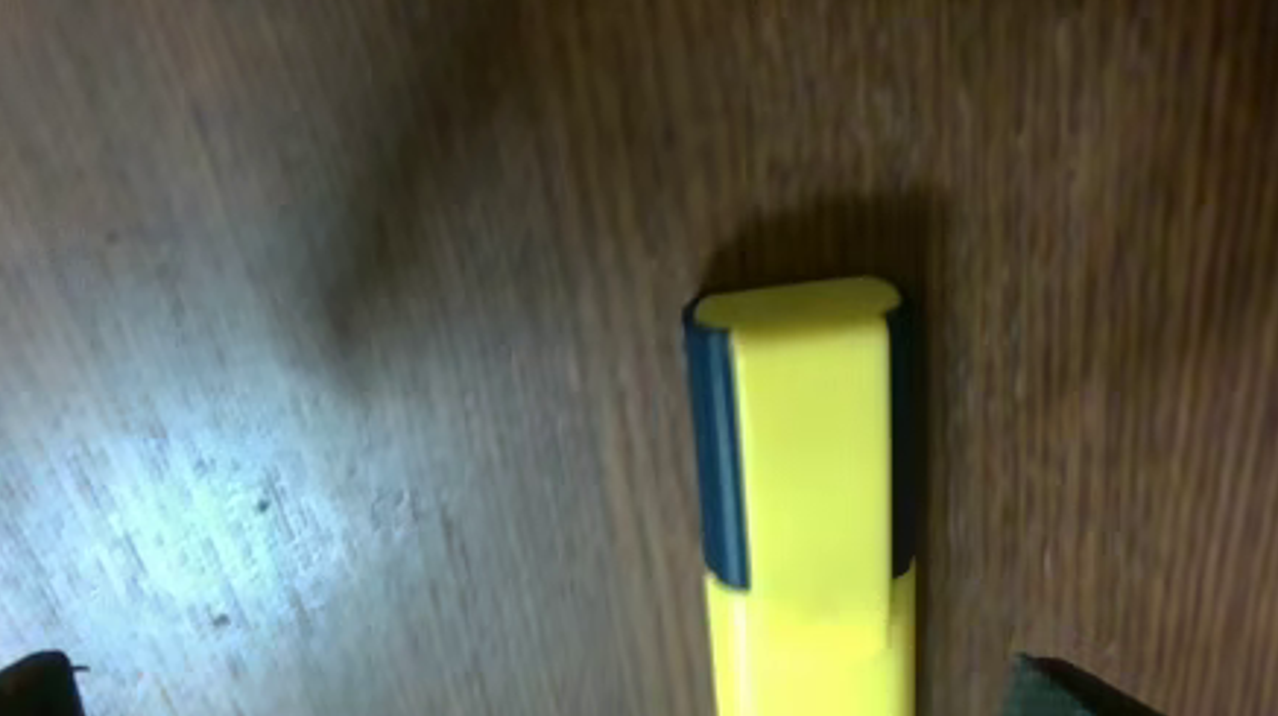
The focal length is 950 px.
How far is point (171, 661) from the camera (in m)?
0.14
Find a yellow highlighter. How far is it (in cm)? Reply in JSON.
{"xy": [802, 366], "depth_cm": 9.6}
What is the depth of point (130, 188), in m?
0.11
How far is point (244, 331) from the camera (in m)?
0.12
